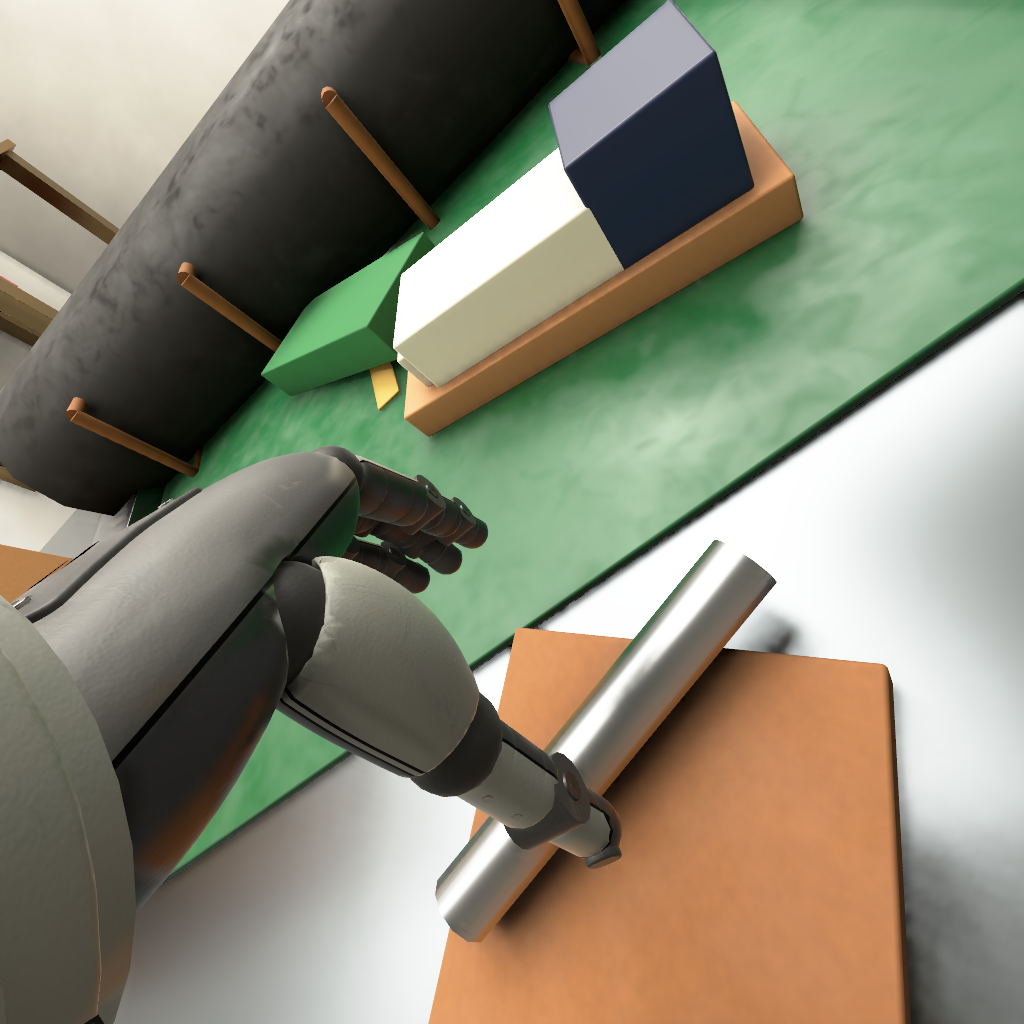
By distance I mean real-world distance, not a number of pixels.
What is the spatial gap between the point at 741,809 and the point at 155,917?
0.453m

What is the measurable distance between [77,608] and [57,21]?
3.217 m

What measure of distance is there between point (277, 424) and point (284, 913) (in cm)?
53.0

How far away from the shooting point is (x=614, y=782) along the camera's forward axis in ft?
0.680

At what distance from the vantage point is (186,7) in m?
2.054

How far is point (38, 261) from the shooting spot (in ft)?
8.080

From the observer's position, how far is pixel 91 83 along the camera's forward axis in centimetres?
211.9

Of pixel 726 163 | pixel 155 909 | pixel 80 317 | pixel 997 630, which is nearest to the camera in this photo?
pixel 997 630

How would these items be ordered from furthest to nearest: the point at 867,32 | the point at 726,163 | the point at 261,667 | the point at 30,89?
the point at 30,89, the point at 867,32, the point at 726,163, the point at 261,667

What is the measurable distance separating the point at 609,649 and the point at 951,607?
12.9cm

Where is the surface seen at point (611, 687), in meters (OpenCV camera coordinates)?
(0.038, 0.068, 0.197)

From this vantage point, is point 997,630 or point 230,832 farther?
point 230,832

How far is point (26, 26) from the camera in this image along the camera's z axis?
1968mm

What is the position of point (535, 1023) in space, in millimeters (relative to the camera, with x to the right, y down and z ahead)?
(9, 187, 187)

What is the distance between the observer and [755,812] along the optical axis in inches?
6.91

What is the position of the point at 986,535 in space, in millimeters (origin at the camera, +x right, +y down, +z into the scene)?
(179, 9, 192)

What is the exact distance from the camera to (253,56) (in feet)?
1.914

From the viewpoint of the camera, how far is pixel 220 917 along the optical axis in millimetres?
344

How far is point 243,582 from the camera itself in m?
0.065

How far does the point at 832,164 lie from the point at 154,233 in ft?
2.337

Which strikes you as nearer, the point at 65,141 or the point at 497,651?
the point at 497,651

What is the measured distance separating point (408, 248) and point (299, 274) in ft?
0.712

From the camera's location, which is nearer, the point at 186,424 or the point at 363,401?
the point at 363,401
